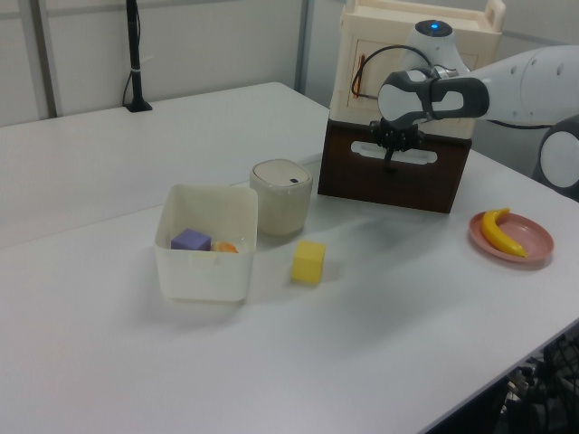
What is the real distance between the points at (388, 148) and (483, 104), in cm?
45.1
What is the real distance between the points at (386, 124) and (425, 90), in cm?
30.8
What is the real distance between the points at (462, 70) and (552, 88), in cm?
28.4
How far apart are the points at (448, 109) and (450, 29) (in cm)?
22.5
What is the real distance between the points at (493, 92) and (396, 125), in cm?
22.2
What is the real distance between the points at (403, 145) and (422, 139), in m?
0.048
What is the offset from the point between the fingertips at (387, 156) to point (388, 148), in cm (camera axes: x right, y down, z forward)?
-0.5, -1.4, -3.9
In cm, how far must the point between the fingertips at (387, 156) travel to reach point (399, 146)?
5.1
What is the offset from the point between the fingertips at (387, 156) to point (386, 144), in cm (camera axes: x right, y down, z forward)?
-1.1, -2.3, -4.8
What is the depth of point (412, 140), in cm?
123.3
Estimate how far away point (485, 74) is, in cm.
81.1
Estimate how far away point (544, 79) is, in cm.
72.9
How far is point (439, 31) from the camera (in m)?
0.991
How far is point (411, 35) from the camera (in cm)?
101.5
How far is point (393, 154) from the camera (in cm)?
127.8
